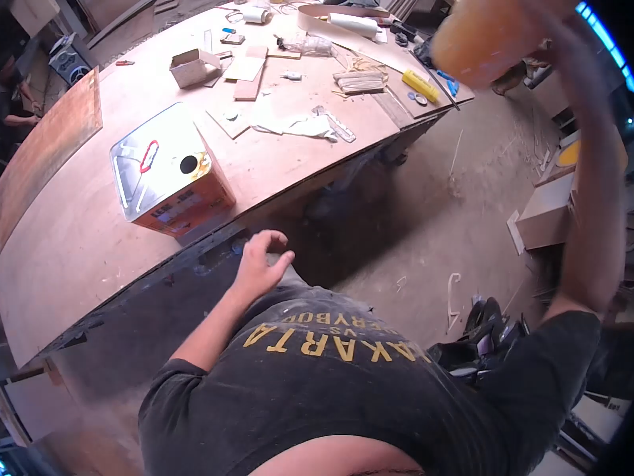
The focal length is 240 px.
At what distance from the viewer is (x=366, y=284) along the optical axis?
5.162ft

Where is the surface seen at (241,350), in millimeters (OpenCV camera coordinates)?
(-87, 133, 257)

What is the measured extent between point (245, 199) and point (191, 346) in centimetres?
45.8

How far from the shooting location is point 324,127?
75.1cm

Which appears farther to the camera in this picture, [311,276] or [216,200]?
[311,276]

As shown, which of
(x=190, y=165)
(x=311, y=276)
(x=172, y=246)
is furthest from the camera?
(x=311, y=276)

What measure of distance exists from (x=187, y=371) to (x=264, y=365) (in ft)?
0.618

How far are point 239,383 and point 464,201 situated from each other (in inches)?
81.88

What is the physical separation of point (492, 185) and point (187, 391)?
100.05 inches

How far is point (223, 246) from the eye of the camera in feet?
4.586

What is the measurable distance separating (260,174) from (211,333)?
500mm

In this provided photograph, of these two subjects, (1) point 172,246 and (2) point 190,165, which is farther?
(1) point 172,246

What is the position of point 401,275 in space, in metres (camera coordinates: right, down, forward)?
(0.585, 0.255, 1.603)

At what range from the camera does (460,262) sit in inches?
65.91

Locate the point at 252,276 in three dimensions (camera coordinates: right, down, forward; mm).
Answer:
(-112, 68, 413)

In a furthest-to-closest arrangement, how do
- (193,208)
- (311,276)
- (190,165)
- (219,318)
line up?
(311,276), (193,208), (190,165), (219,318)

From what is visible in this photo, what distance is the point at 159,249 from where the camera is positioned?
64.6 centimetres

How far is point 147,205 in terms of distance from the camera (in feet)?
1.366

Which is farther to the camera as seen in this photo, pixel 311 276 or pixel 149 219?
pixel 311 276

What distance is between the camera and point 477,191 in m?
1.768

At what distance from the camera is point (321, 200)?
157.6 cm

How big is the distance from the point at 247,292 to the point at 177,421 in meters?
0.266

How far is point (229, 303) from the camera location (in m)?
0.404
